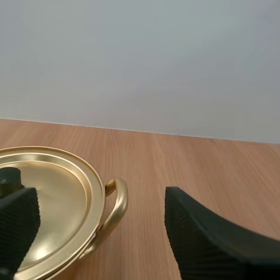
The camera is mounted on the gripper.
Not the pixel distance, the real one: how far is the point at 231,182 from the gold pot seen at 60,201? Reply in plain English. Straight-line distance, the point at 231,182 to the gold pot seen at 60,201: 28.0 cm.
Ranking the point at 256,118 and the point at 30,167 by distance from the camera, which comes out farther? Use a full sentence. Of the point at 256,118 and the point at 30,167, the one farther from the camera is the point at 256,118.
distance camera the gold pot seen at 60,201
Use a full sentence. The estimated depth of the gold pot seen at 60,201 from the camera is 23.1 cm.
Which one is more distant from the lens: the point at 247,252 or the point at 225,121? Use a full sentence. Between the point at 247,252 and the point at 225,121, the one lying at greater depth is the point at 225,121.
Give me the range from the camera to the point at 220,90. Use a full sentence. From the lens, the point at 220,90 is about 45.9 cm away.
So how far away from us is the point at 231,182 in this picture? Use a full sentence. The range from the camera to the point at 231,182 is 38.6 cm.
